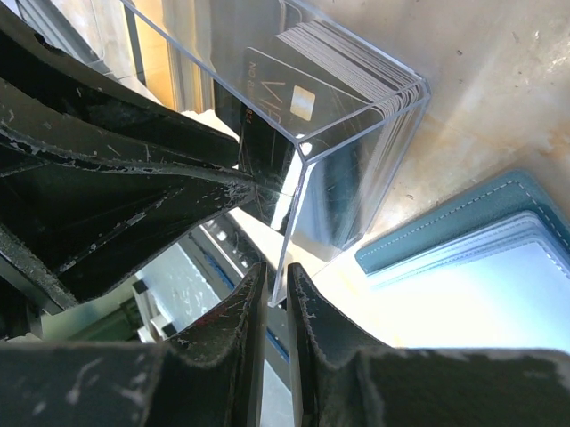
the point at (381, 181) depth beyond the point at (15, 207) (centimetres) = 5.2
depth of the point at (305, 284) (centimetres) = 11.7
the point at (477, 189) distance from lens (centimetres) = 13.1
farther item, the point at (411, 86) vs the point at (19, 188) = point at (411, 86)
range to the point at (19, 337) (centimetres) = 12.0
